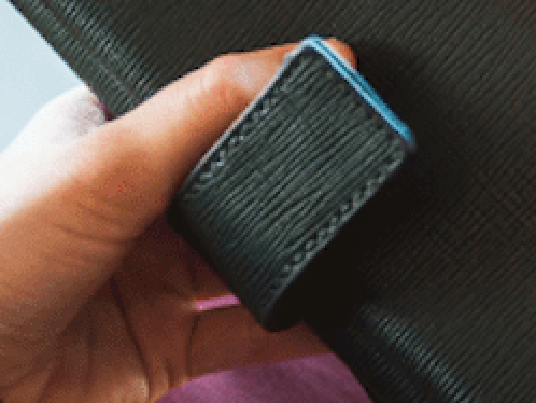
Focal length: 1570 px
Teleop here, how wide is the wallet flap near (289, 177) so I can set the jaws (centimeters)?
Approximately 3.1cm.
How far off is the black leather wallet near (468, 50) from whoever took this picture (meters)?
Approximately 0.331m.
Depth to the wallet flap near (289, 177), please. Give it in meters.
Approximately 0.330m.
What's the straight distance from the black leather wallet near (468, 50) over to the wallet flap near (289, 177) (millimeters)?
Approximately 46mm.
